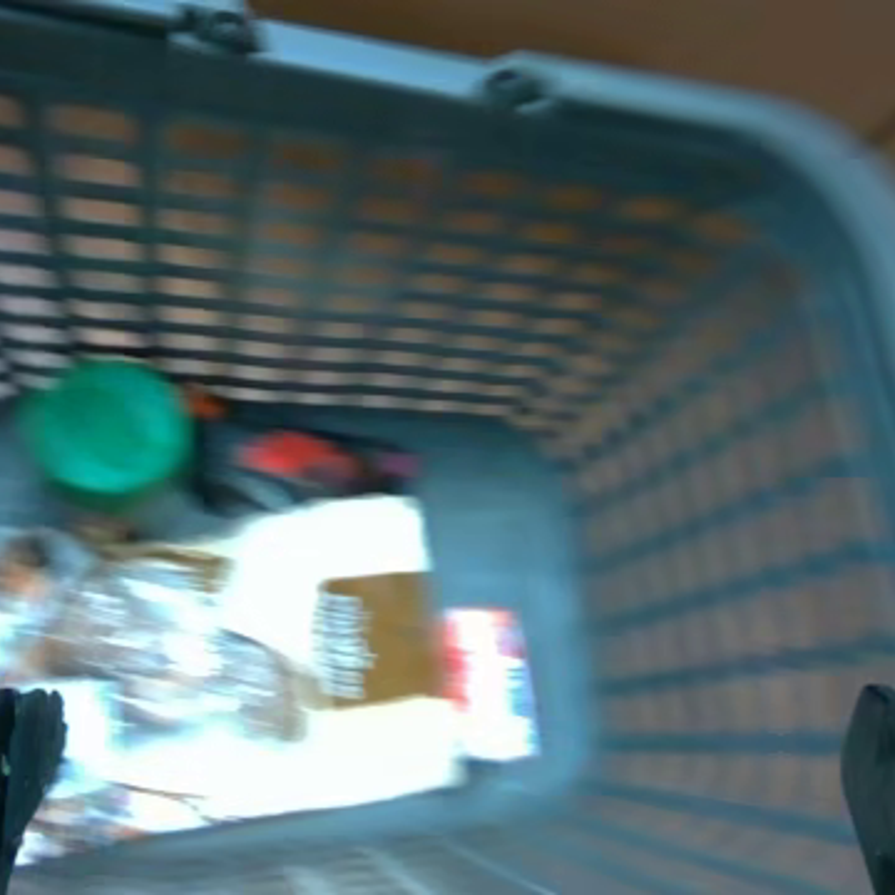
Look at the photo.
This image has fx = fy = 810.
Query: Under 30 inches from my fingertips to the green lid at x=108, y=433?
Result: yes
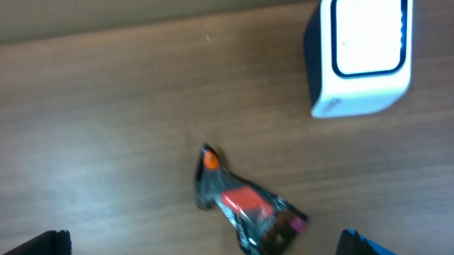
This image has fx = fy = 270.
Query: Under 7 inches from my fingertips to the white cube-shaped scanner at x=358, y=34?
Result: no
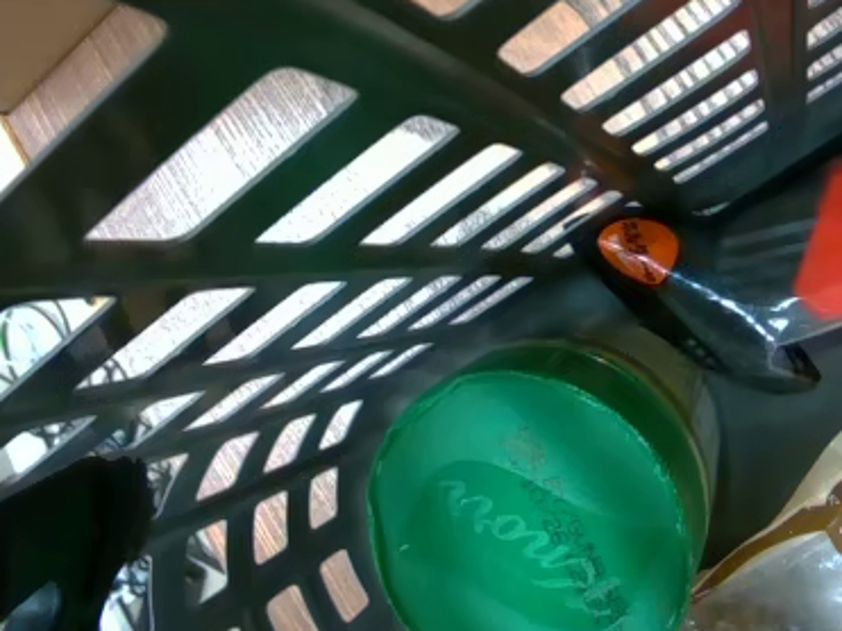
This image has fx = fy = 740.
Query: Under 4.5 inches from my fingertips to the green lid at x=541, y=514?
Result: yes
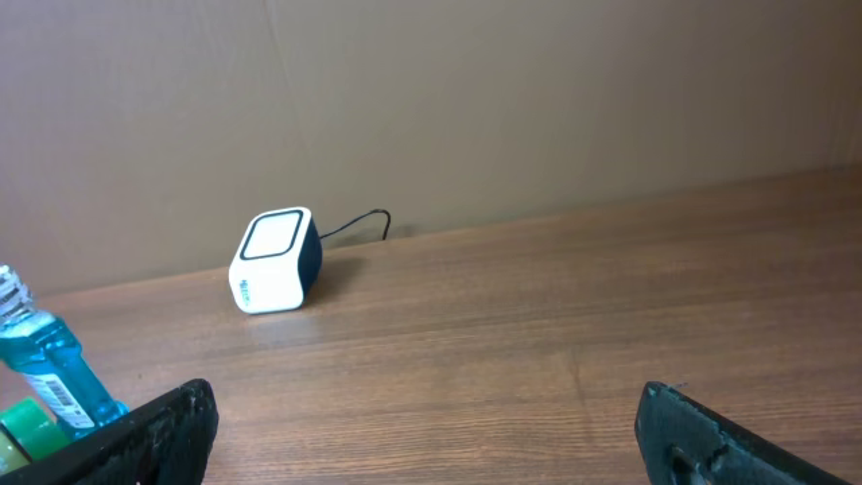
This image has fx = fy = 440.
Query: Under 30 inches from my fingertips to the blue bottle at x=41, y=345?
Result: yes
